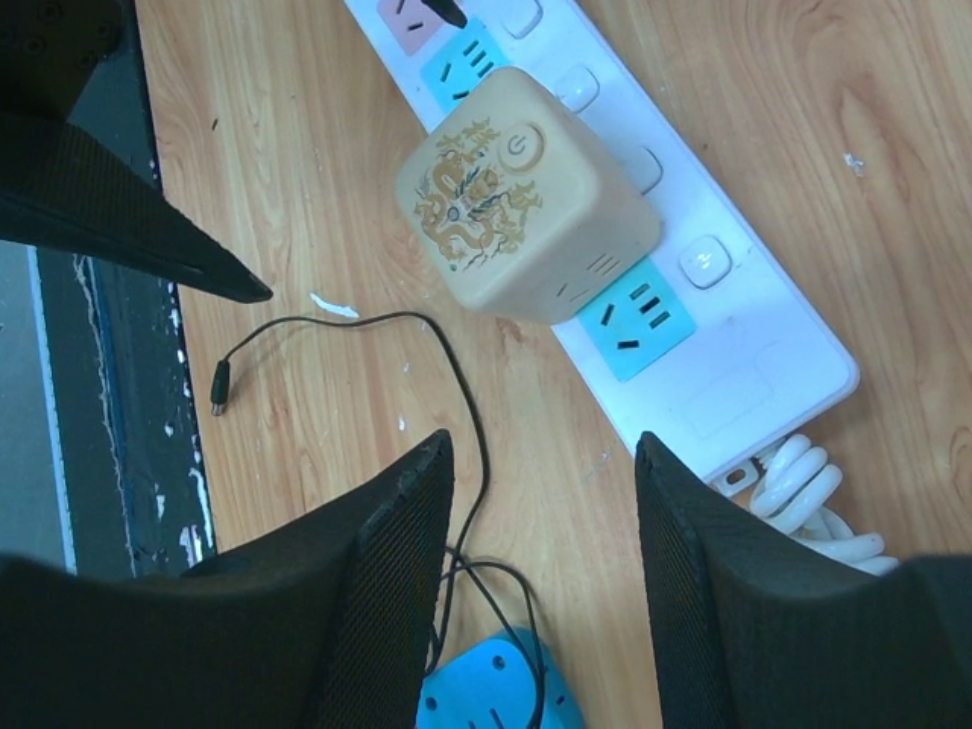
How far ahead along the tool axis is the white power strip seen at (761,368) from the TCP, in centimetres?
Around 5.4 cm to go.
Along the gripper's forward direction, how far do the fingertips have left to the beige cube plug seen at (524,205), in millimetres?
70 mm or so.
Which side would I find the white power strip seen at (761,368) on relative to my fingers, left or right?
Right, no doubt.
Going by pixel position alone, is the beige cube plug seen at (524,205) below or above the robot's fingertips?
The beige cube plug seen at (524,205) appears above the robot's fingertips in the picture.
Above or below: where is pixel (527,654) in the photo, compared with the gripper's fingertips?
In the photo, pixel (527,654) is below the gripper's fingertips.
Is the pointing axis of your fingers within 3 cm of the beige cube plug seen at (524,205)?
Yep
